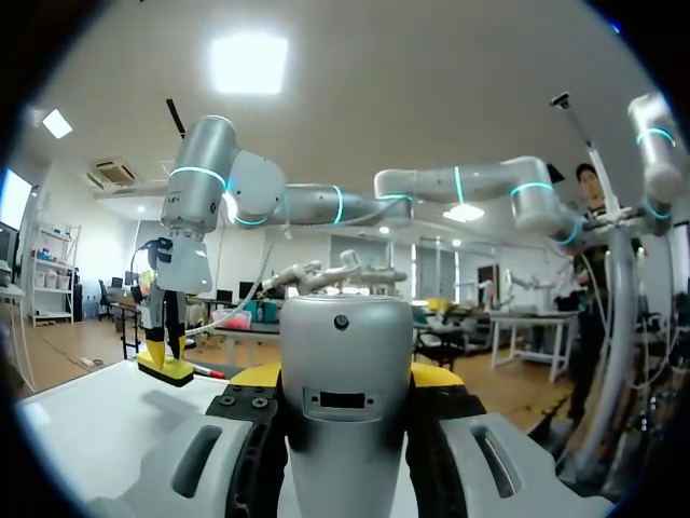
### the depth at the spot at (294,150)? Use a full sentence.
Measured from the camera, the spot at (294,150) is 243.9 centimeters away.

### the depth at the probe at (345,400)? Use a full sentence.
Measured from the camera, the probe at (345,400) is 7.0 centimeters away.

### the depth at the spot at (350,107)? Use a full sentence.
Measured from the camera, the spot at (350,107) is 174.7 centimeters away.

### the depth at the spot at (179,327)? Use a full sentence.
Measured from the camera, the spot at (179,327) is 28.8 centimeters away.

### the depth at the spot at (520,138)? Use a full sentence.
Measured from the camera, the spot at (520,138) is 169.6 centimeters away.

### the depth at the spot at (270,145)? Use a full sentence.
Measured from the camera, the spot at (270,145) is 228.7 centimeters away.

